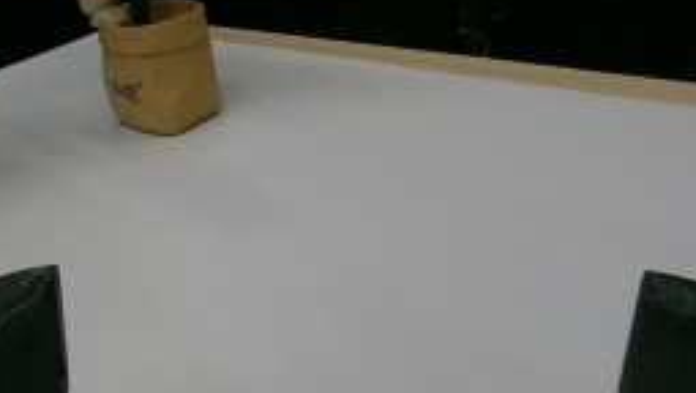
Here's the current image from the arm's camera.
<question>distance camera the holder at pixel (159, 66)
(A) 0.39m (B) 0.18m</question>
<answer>A</answer>
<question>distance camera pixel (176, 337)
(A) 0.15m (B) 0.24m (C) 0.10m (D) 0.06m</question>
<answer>B</answer>
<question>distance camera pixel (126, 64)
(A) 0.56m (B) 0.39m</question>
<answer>B</answer>
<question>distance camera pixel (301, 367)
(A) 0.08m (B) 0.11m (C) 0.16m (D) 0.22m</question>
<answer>D</answer>
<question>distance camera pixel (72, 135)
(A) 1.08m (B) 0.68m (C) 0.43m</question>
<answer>C</answer>
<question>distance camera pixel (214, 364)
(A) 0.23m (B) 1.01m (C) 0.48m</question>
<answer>A</answer>
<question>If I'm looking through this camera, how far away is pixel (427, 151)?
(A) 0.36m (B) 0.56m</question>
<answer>A</answer>
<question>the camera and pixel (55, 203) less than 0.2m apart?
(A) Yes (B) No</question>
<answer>B</answer>
